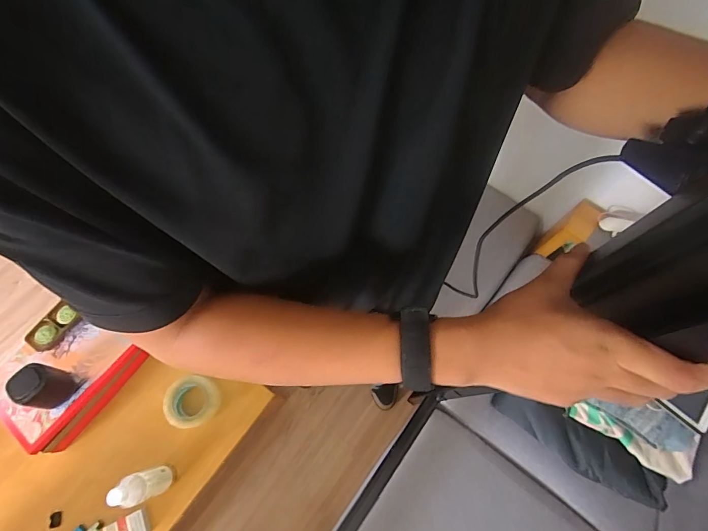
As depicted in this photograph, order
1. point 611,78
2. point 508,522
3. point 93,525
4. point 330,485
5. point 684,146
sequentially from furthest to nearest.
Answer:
point 330,485, point 508,522, point 93,525, point 611,78, point 684,146

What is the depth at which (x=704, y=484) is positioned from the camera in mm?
860

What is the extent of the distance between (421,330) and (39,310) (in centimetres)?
159.2

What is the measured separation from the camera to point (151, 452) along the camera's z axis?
886 mm

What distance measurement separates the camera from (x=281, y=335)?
0.911ft

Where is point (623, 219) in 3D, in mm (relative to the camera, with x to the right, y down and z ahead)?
(702, -120, 970)

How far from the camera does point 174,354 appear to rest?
28.8cm

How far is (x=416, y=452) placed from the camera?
1013mm

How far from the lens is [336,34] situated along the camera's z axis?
182 millimetres

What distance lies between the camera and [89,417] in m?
0.88

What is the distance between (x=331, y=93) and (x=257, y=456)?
1409mm

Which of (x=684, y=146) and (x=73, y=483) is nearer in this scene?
(x=684, y=146)

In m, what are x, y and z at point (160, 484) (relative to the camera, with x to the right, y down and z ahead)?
(-0.421, 0.475, 0.808)

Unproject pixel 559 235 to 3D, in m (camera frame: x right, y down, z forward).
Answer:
(0.623, -0.092, 1.129)

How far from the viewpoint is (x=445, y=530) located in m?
0.96

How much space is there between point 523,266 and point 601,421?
0.50m

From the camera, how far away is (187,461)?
89.3 centimetres

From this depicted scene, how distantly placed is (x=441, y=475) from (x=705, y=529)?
0.57 metres

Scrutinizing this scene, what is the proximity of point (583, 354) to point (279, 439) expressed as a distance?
4.214 ft

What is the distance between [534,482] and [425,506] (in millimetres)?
292

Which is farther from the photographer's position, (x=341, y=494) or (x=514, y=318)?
(x=341, y=494)

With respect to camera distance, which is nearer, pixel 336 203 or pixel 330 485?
pixel 336 203

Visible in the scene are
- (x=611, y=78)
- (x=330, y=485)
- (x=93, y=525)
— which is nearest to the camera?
(x=611, y=78)
